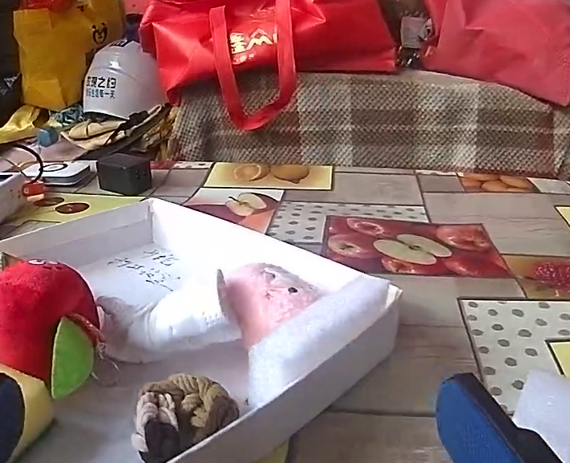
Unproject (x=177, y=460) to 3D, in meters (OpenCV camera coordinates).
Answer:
(-0.036, 0.080, 0.156)

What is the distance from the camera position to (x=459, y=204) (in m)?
0.526

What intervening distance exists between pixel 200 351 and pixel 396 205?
0.322m

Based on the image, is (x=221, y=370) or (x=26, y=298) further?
(x=221, y=370)

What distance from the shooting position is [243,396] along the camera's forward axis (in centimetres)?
24.5

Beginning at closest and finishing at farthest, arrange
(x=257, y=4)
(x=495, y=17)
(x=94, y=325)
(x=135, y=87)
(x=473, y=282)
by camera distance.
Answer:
(x=94, y=325), (x=473, y=282), (x=495, y=17), (x=257, y=4), (x=135, y=87)

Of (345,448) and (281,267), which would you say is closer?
(345,448)

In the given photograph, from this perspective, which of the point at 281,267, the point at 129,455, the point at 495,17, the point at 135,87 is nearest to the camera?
the point at 129,455

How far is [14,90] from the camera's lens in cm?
90.2

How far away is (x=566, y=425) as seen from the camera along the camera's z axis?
197 mm

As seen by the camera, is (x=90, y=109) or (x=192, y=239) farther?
(x=90, y=109)

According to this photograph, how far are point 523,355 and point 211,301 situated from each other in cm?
19.7

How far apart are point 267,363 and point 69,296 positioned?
10.6 centimetres

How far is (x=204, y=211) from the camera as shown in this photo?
51.1 cm

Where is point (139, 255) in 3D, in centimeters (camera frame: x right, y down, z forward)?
(-12.1, 2.0, 40.1)

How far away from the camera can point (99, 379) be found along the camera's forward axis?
245mm

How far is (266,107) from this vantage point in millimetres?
716

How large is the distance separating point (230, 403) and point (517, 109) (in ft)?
2.049

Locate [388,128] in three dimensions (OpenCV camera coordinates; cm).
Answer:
(15.9, -15.4, 73.0)

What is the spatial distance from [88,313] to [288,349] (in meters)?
0.110

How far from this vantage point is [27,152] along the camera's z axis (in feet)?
2.948

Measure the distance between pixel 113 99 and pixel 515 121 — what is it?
2.317 ft

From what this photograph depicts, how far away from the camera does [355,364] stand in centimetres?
24.6
